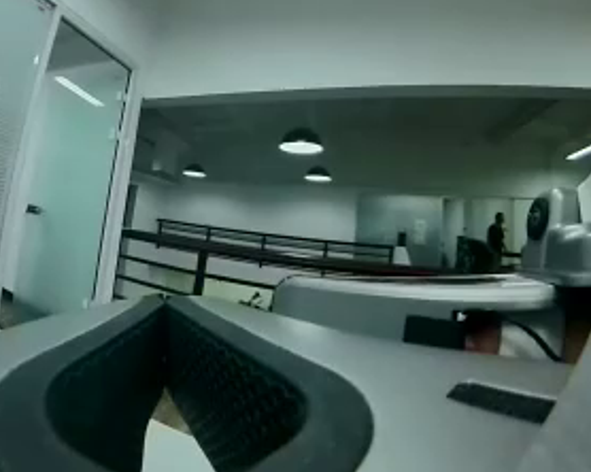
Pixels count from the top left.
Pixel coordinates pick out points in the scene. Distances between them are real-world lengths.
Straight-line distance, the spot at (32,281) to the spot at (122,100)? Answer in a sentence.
The spot at (32,281) and the spot at (122,100) sit about 1.93 meters from each other.

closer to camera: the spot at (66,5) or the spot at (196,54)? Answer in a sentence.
Between the spot at (66,5) and the spot at (196,54), the one closer to the camera is the spot at (66,5).

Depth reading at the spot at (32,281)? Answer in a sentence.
The camera sees the spot at (32,281) at a depth of 2.37 meters.

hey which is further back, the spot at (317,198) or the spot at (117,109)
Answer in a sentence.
Ranking the spot at (317,198) and the spot at (117,109) by depth, the farther comes out as the spot at (317,198).

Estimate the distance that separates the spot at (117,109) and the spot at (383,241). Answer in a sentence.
The distance of the spot at (117,109) from the spot at (383,241) is about 7.41 meters.

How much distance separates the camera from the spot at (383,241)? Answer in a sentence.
The camera is separated from the spot at (383,241) by 8.61 meters.

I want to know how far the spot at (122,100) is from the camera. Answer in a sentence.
Relative to the camera, the spot at (122,100) sits at a depth of 2.24 meters.

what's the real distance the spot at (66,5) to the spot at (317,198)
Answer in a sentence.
The actual distance between the spot at (66,5) and the spot at (317,198) is close to 6.72 meters.

